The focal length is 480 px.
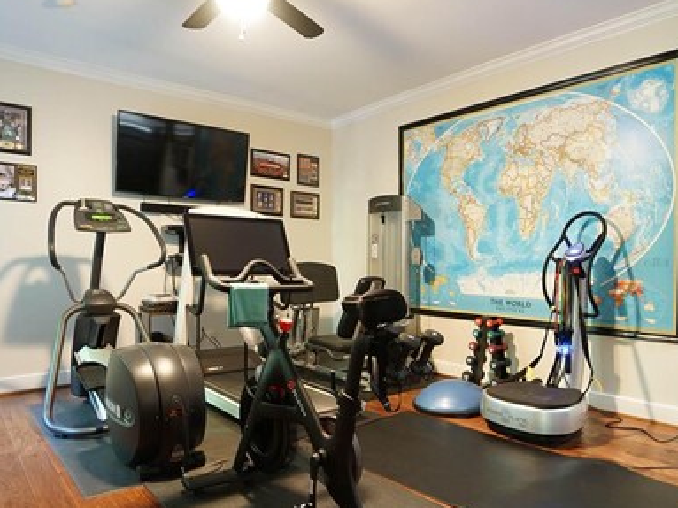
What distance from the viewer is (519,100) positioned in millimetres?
3799

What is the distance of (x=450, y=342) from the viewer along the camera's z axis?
4361 millimetres

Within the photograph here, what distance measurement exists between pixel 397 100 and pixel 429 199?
45.9 inches

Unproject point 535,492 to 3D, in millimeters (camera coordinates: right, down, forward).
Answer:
(918, 1115, 2066)

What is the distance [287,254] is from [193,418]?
1.40m

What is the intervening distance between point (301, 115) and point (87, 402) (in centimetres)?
356

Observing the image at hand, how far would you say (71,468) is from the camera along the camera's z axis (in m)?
2.70

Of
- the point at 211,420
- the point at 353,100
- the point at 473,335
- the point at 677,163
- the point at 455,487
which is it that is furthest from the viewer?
the point at 353,100

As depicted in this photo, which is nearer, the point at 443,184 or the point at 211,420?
the point at 211,420

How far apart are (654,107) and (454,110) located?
5.95 ft

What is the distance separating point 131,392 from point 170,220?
2.91m

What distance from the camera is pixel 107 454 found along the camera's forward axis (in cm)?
288

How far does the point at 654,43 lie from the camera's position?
294cm

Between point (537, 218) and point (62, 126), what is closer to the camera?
point (537, 218)

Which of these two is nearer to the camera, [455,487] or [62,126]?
[455,487]

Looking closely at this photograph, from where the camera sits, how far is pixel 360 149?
554 cm

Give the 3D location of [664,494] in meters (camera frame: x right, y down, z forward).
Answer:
(1.50, 1.11, 1.94)

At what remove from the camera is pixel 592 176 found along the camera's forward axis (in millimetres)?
3249

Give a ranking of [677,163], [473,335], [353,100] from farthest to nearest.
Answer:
[353,100] > [473,335] > [677,163]

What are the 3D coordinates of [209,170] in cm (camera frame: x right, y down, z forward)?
(-123, -82, 507)

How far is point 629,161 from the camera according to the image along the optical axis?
3.03 metres

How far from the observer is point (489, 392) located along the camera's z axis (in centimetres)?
291

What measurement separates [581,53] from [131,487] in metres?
3.94
